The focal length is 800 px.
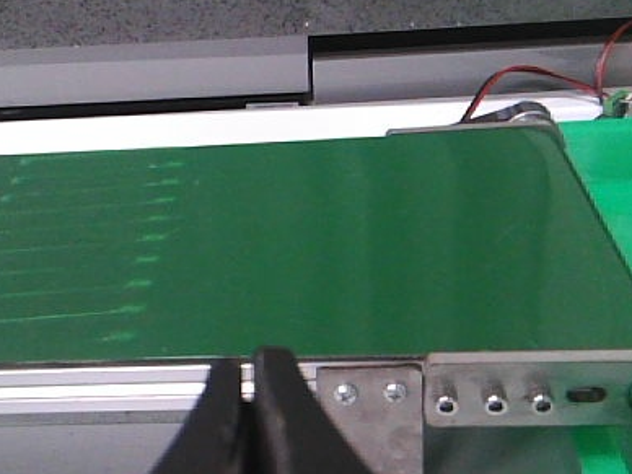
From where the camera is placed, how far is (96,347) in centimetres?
26.7

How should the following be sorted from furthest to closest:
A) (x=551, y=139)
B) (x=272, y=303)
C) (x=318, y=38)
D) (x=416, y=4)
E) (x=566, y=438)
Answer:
(x=318, y=38), (x=416, y=4), (x=551, y=139), (x=566, y=438), (x=272, y=303)

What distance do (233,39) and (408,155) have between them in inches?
8.44

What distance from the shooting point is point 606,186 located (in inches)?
18.18

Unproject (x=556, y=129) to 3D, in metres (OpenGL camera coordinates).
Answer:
(0.110, 0.050, -0.380)

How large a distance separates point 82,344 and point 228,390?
18.3 centimetres

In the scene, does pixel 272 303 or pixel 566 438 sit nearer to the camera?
pixel 272 303

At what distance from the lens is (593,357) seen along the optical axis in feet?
0.832

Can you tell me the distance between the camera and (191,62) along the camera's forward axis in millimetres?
568

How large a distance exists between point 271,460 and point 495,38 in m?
0.510

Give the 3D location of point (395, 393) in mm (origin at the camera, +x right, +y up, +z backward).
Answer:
(25, -49, -261)

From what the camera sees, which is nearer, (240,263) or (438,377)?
(438,377)

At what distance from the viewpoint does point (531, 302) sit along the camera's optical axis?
27.8 centimetres

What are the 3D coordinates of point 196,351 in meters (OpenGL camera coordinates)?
(-0.040, -0.038, -0.265)

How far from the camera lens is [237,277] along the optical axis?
0.297 metres

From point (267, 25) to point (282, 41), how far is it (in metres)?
0.034

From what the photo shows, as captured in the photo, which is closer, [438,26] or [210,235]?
[210,235]

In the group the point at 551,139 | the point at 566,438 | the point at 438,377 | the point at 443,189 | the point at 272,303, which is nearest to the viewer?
the point at 438,377

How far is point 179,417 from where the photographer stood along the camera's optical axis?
0.886 ft

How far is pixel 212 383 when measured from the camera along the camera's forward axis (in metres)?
0.103

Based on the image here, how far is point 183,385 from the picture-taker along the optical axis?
0.262m

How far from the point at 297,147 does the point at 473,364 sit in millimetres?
159

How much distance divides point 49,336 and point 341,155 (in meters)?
0.159
